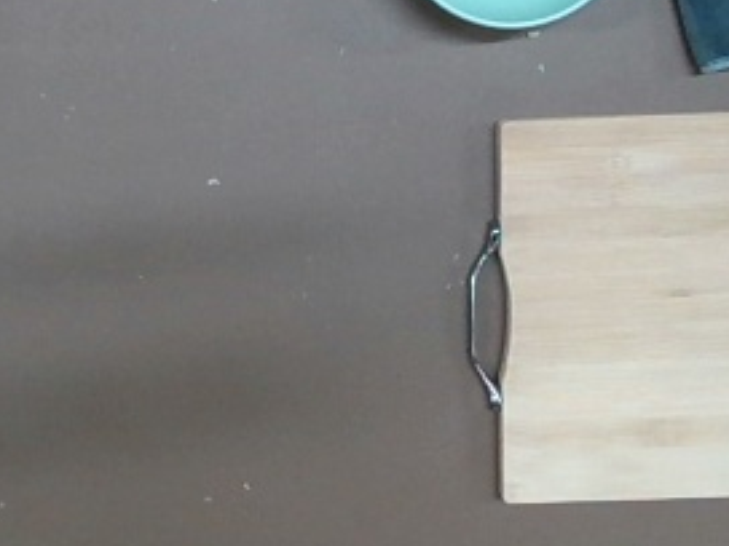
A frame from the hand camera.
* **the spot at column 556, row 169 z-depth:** 61.7 centimetres
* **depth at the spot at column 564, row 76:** 61.2 centimetres
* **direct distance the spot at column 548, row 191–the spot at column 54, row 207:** 29.5 centimetres
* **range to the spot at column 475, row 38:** 60.6 centimetres
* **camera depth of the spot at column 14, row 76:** 59.9 centimetres
